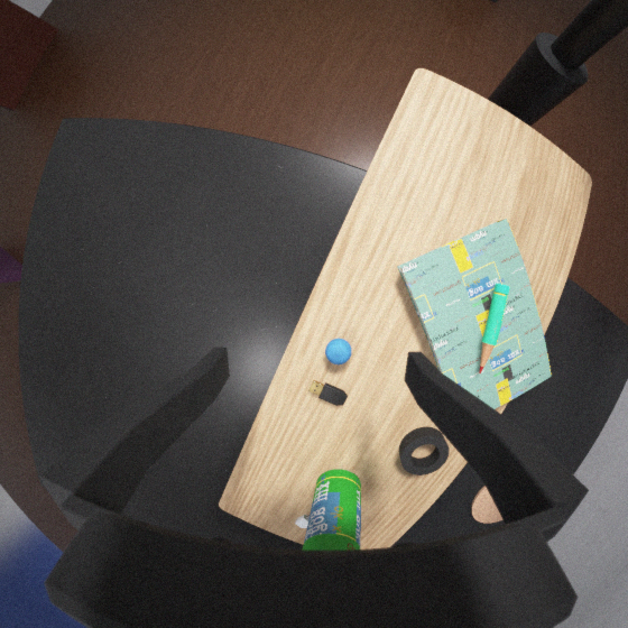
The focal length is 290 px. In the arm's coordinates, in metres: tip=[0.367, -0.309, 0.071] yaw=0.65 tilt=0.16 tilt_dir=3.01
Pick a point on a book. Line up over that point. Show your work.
Book: at (463, 313)
Where the gripper would land: (331, 327)
Offset right in the picture ≈ 0.122 m
Offset up in the picture ≈ 0.022 m
Picture right, in the arm's axes = (cos(yaw), sin(yaw)) = (cos(0.65), sin(0.65)) = (0.796, 0.605)
Picture up, in the arm's axes = (-sin(yaw), cos(yaw)) = (-0.605, 0.796)
Move = offset right × picture right + offset up × picture up = 0.122 × (0.796, 0.605) + 0.022 × (-0.605, 0.796) = (0.084, 0.091) m
Goal = tip + move = (0.367, -0.309) + (0.084, 0.091) = (0.451, -0.218) m
Length of the move = √(0.084² + 0.091²) = 0.124 m
Lined up before the move (within 0.02 m)? 0.124 ≥ 0.02, so no
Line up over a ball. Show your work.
Ball: at (338, 351)
Where the gripper would land: (331, 327)
Offset right in the picture ≈ 0.007 m
Offset up in the picture ≈ -0.017 m
Picture right, in the arm's axes = (cos(yaw), sin(yaw)) = (cos(0.65), sin(0.65)) = (0.796, 0.605)
Picture up, in the arm's axes = (-sin(yaw), cos(yaw)) = (-0.605, 0.796)
Move = offset right × picture right + offset up × picture up = 0.007 × (0.796, 0.605) + (-0.017) × (-0.605, 0.796) = (0.016, -0.009) m
Goal = tip + move = (0.367, -0.309) + (0.016, -0.009) = (0.383, -0.318) m
Length of the move = √(0.016² + (-0.009)²) = 0.018 m
Lined up before the move (within 0.02 m)? 0.018 < 0.02, so yes
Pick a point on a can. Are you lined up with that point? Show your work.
Can: at (335, 513)
Where the gripper would land: (331, 327)
Offset right in the picture ≈ 0.016 m
Offset up in the picture ≈ -0.164 m
Picture right, in the arm's axes = (cos(yaw), sin(yaw)) = (cos(0.65), sin(0.65)) = (0.796, 0.605)
Picture up, in the arm's axes = (-sin(yaw), cos(yaw)) = (-0.605, 0.796)
Move = offset right × picture right + offset up × picture up = 0.016 × (0.796, 0.605) + (-0.164) × (-0.605, 0.796) = (0.112, -0.121) m
Goal = tip + move = (0.367, -0.309) + (0.112, -0.121) = (0.479, -0.430) m
Length of the move = √(0.112² + (-0.121)²) = 0.165 m
Lined up (within 0.02 m)? 0.165 ≥ 0.02, so no
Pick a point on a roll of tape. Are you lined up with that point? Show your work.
Roll of tape: at (428, 460)
Where the gripper would land: (331, 327)
Offset right in the picture ≈ 0.116 m
Offset up in the picture ≈ -0.146 m
Picture right, in the arm's axes = (cos(yaw), sin(yaw)) = (cos(0.65), sin(0.65)) = (0.796, 0.605)
Picture up, in the arm's axes = (-sin(yaw), cos(yaw)) = (-0.605, 0.796)
Move = offset right × picture right + offset up × picture up = 0.116 × (0.796, 0.605) + (-0.146) × (-0.605, 0.796) = (0.181, -0.046) m
Goal = tip + move = (0.367, -0.309) + (0.181, -0.046) = (0.548, -0.355) m
Length of the move = √(0.181² + (-0.046)²) = 0.187 m
Lined up (within 0.02 m)? 0.187 ≥ 0.02, so no
